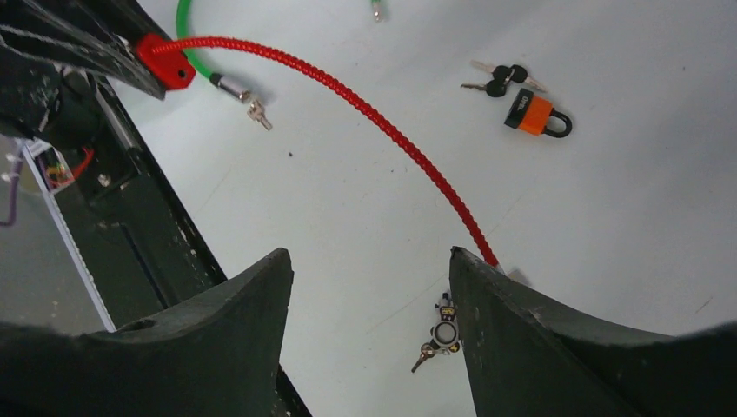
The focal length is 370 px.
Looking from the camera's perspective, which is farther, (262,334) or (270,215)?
(270,215)

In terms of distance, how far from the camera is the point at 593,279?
1.285ft

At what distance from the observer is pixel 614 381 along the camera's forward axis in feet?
0.173

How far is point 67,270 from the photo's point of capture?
0.448 m

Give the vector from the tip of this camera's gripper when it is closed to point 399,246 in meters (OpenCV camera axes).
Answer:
(0.032, 0.024, 0.272)

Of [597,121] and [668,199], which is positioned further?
[597,121]

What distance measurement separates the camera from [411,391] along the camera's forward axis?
0.381m

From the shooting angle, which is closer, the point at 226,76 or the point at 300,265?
the point at 300,265

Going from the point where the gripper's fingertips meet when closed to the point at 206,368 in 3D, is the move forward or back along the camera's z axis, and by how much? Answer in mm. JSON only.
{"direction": "back", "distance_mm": 79}

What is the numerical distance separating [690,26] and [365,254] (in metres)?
0.487

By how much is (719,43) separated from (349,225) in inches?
19.50

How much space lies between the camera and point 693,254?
389 millimetres

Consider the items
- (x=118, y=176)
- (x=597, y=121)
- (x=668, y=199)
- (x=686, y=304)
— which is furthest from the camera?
(x=118, y=176)

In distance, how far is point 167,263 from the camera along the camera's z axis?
43.8 cm

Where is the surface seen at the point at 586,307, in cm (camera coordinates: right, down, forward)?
(22.3, 10.2, 38.5)

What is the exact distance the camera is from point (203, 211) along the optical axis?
456 millimetres

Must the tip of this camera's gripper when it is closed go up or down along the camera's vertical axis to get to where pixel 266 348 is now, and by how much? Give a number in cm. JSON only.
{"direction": "down", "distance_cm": 2.4}

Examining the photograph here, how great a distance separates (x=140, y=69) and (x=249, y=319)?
0.195 metres

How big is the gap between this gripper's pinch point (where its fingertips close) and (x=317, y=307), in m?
0.284

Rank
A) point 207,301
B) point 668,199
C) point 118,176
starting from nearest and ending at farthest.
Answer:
point 207,301
point 668,199
point 118,176

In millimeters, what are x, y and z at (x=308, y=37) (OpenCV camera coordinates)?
(-86, -234, 507)

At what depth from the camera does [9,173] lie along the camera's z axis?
1.608ft

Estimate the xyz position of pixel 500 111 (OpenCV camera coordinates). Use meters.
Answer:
(0.156, -0.119, 0.451)

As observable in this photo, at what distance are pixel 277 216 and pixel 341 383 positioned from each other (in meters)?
0.199

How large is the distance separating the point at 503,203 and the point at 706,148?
0.236 m

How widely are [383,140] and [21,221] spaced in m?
0.473

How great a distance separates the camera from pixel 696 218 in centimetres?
39.8
